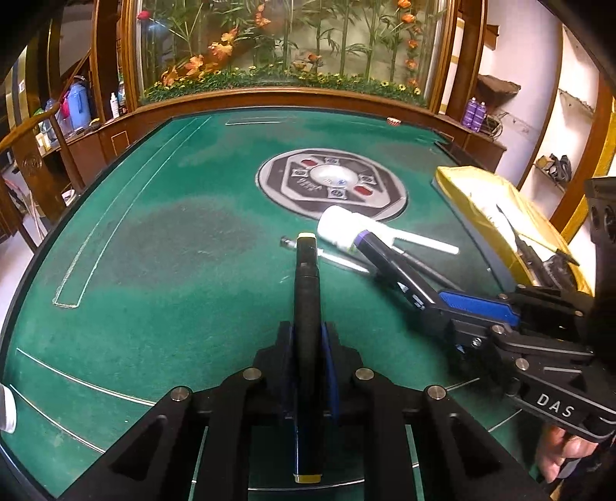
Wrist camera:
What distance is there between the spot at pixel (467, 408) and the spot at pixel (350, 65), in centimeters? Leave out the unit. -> 148.8
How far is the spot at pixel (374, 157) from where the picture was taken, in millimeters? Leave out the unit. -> 354
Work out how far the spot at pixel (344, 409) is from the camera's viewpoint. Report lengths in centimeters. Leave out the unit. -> 6.7
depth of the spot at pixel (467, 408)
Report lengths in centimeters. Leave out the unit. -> 11.4
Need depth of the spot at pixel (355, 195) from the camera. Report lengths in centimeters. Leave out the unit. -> 26.3
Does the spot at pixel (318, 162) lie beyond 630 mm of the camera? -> No
